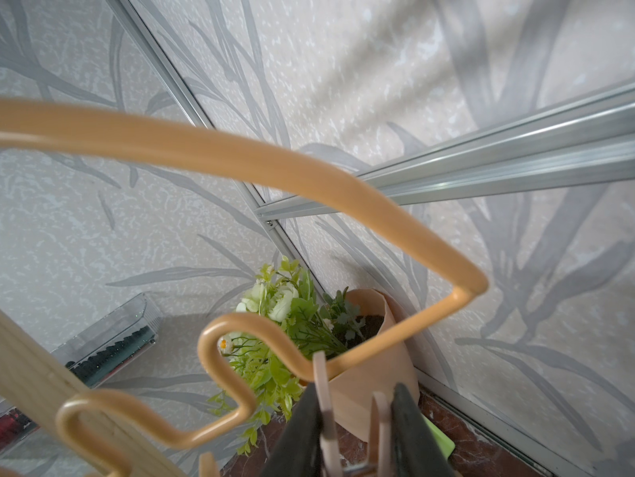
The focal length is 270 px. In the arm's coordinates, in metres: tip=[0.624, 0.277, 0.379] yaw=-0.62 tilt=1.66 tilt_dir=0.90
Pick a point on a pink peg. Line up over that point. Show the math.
Pink peg: pixel (323, 392)
Going straight down, the gripper lands at: (356, 393)
Gap right in the picture ~ -0.004 m
Gap up in the picture ~ -0.009 m
Picture right, in the arm's axes = (cos(yaw), sin(yaw)) = (cos(-0.62), sin(-0.62)) = (0.814, -0.581)
Picture up, in the arm's axes = (-sin(yaw), cos(yaw)) = (0.581, 0.814)
Move = gap right * picture right + gap up * picture up = -0.004 * (0.814, -0.581) + (-0.009) * (0.581, 0.814) = (-0.008, -0.005) m
Goal = tip + move = (0.624, 0.277) + (-0.008, -0.005) = (0.616, 0.272) m
Distance to move = sqrt((-0.008)**2 + (-0.005)**2) = 0.009 m
Already lined up (within 0.02 m)? 0.009 < 0.02, so yes
